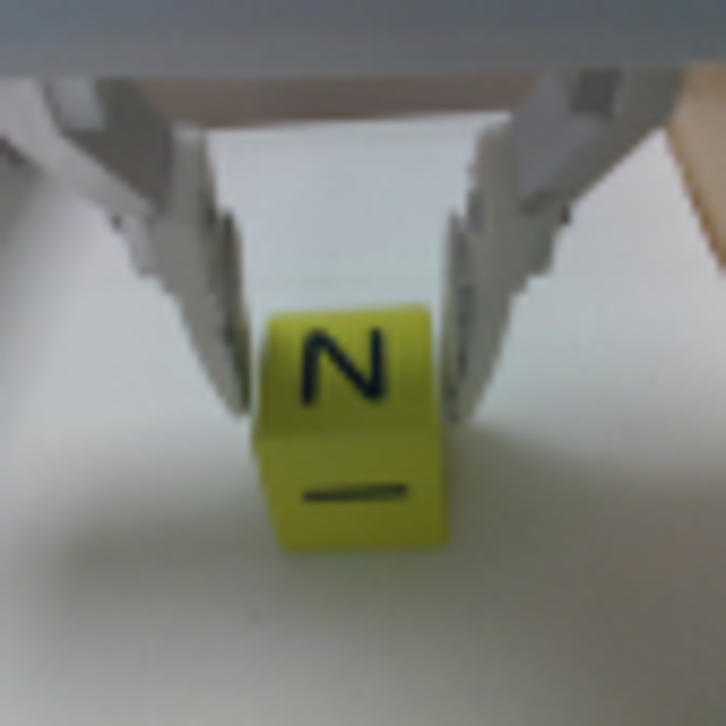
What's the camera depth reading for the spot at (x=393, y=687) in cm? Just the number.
16.4
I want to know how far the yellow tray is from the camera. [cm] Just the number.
No yellow tray in view
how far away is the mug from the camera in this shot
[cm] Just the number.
Not visible
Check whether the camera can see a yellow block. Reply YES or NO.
YES
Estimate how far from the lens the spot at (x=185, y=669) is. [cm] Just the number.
17.0
